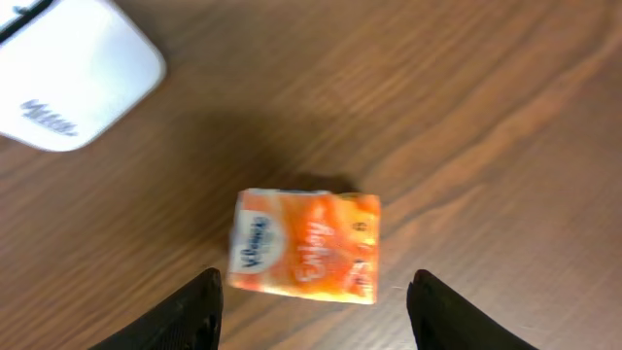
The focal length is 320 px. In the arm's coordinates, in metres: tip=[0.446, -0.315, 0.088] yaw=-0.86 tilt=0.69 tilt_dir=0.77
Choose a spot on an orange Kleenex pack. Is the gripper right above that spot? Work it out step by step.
Orange Kleenex pack: pixel (303, 246)
Spot straight below the gripper: (316, 274)
Offset right in the image ~ -0.007 m
Offset up in the image ~ 0.012 m
Image right, in the arm's axes = (cos(yaw), sin(yaw)) = (cos(-0.86), sin(-0.86)) = (0.652, -0.758)
Image up, in the arm's axes = (-sin(yaw), cos(yaw)) = (0.758, 0.652)
Move = offset right * image right + offset up * image up = -0.007 * (0.652, -0.758) + 0.012 * (0.758, 0.652) = (0.005, 0.013) m
New position = tip + move = (0.446, -0.315) + (0.005, 0.013) = (0.451, -0.302) m
Length of the move = sqrt(0.005**2 + 0.013**2) = 0.014 m
Lined up (within 0.02 m)? 0.014 < 0.02, so yes
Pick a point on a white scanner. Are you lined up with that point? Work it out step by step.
White scanner: pixel (67, 79)
Spot straight below the gripper: (316, 274)
Offset right in the image ~ -0.123 m
Offset up in the image ~ 0.091 m
Image right, in the arm's axes = (cos(yaw), sin(yaw)) = (cos(-0.86), sin(-0.86)) = (0.652, -0.758)
Image up, in the arm's axes = (-sin(yaw), cos(yaw)) = (0.758, 0.652)
Move = offset right * image right + offset up * image up = -0.123 * (0.652, -0.758) + 0.091 * (0.758, 0.652) = (-0.011, 0.153) m
New position = tip + move = (0.446, -0.315) + (-0.011, 0.153) = (0.435, -0.162) m
Length of the move = sqrt((-0.011)**2 + 0.153**2) = 0.153 m
Lined up (within 0.02 m)? 0.153 >= 0.02, so no
